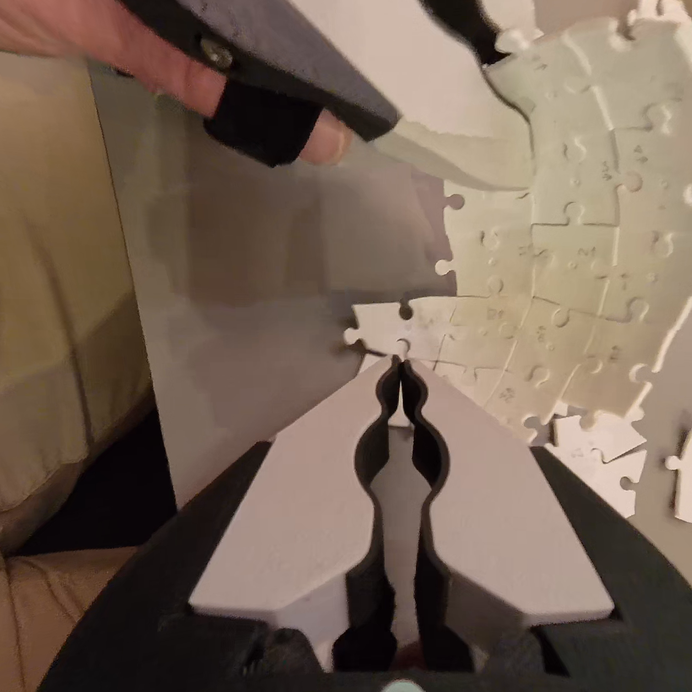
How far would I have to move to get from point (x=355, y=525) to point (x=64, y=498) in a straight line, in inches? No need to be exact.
Somewhere around 10 inches.
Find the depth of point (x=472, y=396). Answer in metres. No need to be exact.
0.16 metres from the camera.
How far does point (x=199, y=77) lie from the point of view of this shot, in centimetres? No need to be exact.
It's roughly 11 centimetres from the lens.
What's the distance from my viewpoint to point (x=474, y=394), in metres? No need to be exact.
About 0.16 metres from the camera.
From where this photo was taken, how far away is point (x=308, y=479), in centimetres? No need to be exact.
8 centimetres, roughly.
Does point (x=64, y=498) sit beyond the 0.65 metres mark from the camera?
No.
